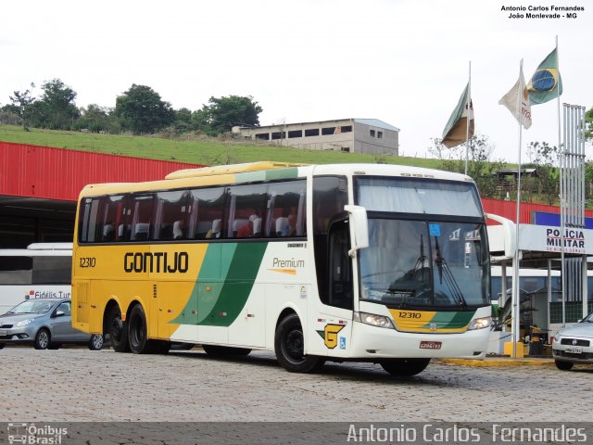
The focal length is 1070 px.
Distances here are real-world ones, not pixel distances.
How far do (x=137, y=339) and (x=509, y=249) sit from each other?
8796 mm

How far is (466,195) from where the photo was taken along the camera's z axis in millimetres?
18094

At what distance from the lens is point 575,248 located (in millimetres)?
27031

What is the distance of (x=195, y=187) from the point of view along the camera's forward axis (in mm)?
21344

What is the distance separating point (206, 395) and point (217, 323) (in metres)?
6.28

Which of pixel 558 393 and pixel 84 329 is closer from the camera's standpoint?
pixel 558 393

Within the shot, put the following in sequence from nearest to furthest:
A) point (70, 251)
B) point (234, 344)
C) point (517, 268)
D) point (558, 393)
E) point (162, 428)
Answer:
point (162, 428) < point (558, 393) < point (234, 344) < point (517, 268) < point (70, 251)

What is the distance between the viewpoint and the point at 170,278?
21.7 metres

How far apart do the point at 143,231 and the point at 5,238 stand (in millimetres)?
33411

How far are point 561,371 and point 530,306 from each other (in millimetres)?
8235

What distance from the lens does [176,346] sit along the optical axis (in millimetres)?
30000

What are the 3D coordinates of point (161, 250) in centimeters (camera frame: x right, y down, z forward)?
(-275, 58, 2195)

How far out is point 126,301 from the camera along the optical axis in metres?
23.2

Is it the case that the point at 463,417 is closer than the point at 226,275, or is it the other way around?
the point at 463,417

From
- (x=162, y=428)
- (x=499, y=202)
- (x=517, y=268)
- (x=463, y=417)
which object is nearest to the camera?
(x=162, y=428)

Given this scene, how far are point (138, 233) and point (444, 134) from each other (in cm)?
1099

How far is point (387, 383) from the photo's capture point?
17.4 meters

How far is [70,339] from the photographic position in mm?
32344

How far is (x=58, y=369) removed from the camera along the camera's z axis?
54.5ft

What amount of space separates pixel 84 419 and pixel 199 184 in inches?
408

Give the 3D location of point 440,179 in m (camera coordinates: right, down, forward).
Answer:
(2.40, -0.72, 17.89)

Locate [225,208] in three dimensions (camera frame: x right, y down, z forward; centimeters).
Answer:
(-134, -27, 2030)

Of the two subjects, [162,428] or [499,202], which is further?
[499,202]
